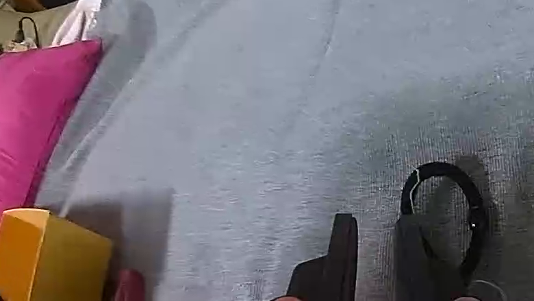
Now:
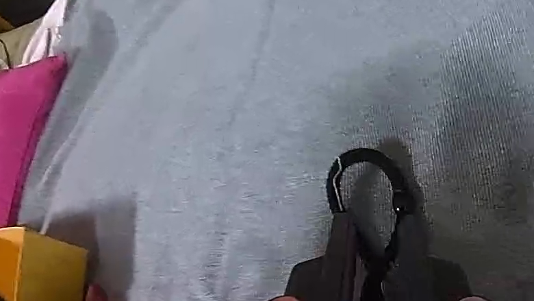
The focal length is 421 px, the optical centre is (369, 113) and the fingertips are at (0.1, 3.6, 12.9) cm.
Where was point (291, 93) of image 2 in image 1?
[356, 102]
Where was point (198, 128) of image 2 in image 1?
[248, 129]
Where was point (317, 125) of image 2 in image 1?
[387, 136]
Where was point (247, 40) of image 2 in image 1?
[304, 45]
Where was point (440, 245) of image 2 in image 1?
[515, 264]
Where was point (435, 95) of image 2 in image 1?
[515, 116]
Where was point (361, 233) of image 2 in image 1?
[430, 246]
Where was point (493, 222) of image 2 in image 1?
out of view
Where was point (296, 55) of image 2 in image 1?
[360, 65]
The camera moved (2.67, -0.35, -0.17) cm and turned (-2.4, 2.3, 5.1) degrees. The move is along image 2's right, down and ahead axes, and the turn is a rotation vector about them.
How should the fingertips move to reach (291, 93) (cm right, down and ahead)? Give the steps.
In image 1: (356, 102)
Lens distortion: small
Without the rotation = (356, 102) rotated by (2.4, -2.3, -5.1) degrees = (337, 86)
Shift in x = 337 - 291 = 46 px
Pixels from centre = 337 - 369 = -32 px
Depth = (focal length × move right - pixels from centre × move ahead) / shift = (421 × 2.67 - (-32) × (-0.17)) / 46 = (1124.07 - 5.44) / 46 = 1118.63 / 46 = 24.3 cm
Right of the camera = (x - centre x) × depth / focal length = (291 - 369) × 24.3 / 421 = -4.5 cm
Down from the camera = (y - centre y) × depth / focal length = (93 - 113) × 24.3 / 421 = -1.2 cm
From the fingertips = (right, down, depth) - fingertips = (-4.5, -1.2, 24.3) - (0.1, 3.6, 12.9) = (-4.6, -4.8, 11.4) cm
Between the fingers? no
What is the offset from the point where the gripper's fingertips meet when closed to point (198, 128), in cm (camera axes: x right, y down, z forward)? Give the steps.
In image 1: (248, 129)
Lens distortion: too large to triangulate
Estimated depth ≈ 27.3 cm
Right of the camera ≈ -11.7 cm
Down from the camera ≈ 1.0 cm
From the fingertips = (right, down, depth) - fingertips = (-11.7, 1.0, 27.3) - (0.1, 3.6, 12.9) = (-11.8, -2.6, 14.4) cm
Between the fingers? no
